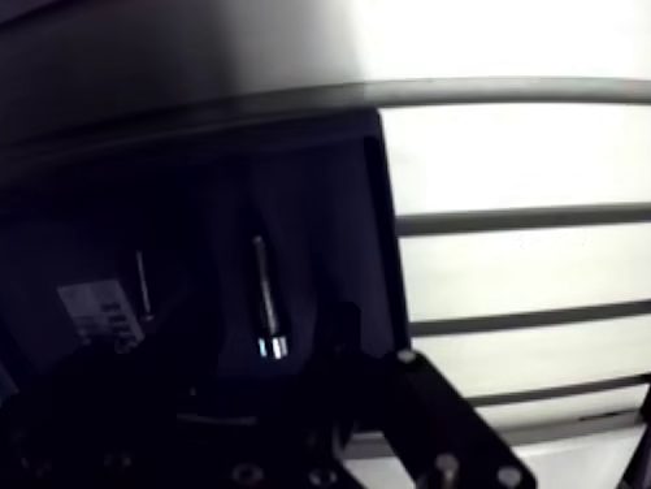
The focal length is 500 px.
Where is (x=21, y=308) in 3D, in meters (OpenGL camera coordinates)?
(-0.150, -0.030, -0.211)

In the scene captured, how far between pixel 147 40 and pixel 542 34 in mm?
134

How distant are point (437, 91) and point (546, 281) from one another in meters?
0.091

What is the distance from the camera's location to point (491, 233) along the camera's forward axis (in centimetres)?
18.4

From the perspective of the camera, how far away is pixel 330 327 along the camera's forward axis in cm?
14.6

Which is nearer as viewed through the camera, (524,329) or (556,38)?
(556,38)

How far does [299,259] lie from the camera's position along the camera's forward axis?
7.20 inches

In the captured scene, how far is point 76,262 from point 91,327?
0.114 feet

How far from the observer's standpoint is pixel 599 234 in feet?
0.591

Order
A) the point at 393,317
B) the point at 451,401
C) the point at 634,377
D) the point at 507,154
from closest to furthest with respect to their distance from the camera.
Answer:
the point at 451,401, the point at 507,154, the point at 393,317, the point at 634,377

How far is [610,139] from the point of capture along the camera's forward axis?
16.0cm

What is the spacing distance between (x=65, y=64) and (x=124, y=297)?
9.9cm

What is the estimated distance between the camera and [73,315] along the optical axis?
0.685 feet

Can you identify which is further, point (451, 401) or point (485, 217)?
point (485, 217)

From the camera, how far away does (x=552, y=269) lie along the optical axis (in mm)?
189

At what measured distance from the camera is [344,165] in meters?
0.165

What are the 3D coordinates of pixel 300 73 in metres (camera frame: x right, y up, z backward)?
(-0.009, 0.057, -0.159)

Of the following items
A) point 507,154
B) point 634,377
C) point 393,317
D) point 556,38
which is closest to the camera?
point 556,38

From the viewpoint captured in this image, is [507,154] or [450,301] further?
[450,301]

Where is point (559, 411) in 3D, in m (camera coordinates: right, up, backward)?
(0.123, -0.088, -0.232)

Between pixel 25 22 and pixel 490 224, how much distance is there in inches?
7.83

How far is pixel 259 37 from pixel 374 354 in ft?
0.432

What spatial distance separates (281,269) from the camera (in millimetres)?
185
